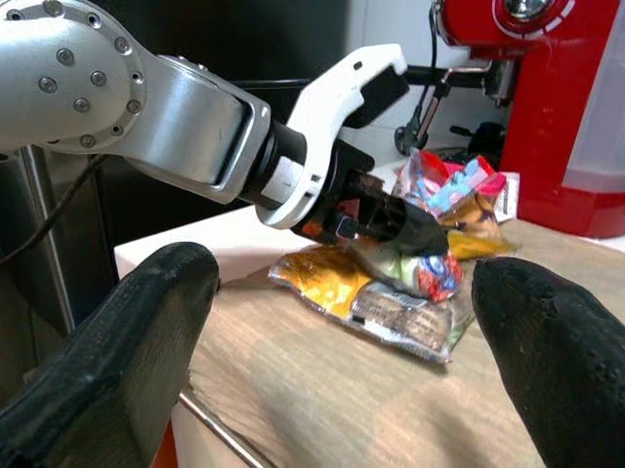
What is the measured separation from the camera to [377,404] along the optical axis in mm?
186

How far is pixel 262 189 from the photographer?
196 mm

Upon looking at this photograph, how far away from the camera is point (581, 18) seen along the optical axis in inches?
14.18

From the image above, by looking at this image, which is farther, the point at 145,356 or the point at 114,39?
the point at 114,39

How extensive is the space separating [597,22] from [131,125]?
40.6cm

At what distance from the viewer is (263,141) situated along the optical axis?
18.8 centimetres

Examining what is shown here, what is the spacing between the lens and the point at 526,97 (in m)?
0.41

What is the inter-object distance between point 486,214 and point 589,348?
0.23m

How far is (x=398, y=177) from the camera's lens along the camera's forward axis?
0.27 metres

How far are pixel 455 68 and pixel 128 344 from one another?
0.51 meters

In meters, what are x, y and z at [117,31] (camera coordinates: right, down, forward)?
(-0.070, -0.071, 0.142)

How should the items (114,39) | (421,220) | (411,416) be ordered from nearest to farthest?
(114,39), (411,416), (421,220)

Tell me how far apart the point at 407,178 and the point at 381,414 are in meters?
0.15

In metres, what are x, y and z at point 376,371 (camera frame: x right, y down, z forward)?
(0.032, 0.074, 0.203)

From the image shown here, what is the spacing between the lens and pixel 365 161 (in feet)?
0.71

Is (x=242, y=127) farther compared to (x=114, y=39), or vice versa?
(x=242, y=127)

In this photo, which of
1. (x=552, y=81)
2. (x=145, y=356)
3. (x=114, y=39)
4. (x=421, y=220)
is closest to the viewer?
(x=145, y=356)

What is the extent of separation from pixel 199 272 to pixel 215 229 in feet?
0.95

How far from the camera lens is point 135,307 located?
0.07 metres

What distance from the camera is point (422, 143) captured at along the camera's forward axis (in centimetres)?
52.9

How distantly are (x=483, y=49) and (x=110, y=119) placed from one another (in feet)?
1.35

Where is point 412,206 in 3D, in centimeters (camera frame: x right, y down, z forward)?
(5.8, -1.3, 23.0)
